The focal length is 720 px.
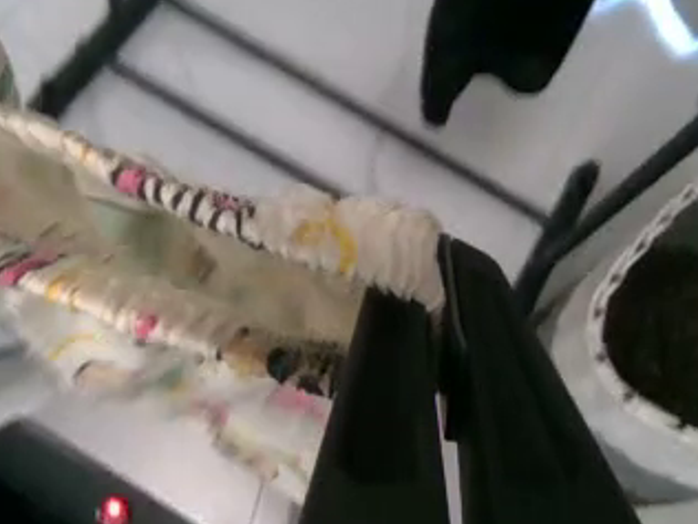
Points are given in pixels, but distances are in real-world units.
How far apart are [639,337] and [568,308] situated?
0.393 meters

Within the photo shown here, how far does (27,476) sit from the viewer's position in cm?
63.4

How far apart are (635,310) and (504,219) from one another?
230 millimetres

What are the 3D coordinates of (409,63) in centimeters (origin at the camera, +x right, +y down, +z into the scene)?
(9.9, -31.5, 114.0)

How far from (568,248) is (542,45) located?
0.394 meters

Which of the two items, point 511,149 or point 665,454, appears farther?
point 511,149

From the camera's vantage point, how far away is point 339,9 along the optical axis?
1147 millimetres

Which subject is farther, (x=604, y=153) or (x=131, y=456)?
(x=604, y=153)

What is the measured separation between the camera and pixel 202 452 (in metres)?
0.661

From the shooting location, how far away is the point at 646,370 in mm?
1006

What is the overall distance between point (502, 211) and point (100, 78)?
0.620 meters

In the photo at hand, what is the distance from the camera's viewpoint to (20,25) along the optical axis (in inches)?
41.28

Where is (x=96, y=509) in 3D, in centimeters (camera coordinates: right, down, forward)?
(-22.3, 22.0, 63.2)

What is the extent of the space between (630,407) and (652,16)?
90.2 cm

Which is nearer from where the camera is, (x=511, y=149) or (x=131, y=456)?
(x=131, y=456)

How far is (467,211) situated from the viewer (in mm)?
1070

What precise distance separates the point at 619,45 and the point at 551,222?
36.7 centimetres

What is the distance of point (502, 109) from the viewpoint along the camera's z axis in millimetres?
1134

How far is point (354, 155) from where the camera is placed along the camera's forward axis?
107.3cm

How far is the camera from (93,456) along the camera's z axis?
2.115ft

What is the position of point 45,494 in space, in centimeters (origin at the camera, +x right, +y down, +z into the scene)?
(-26.8, 20.6, 63.2)
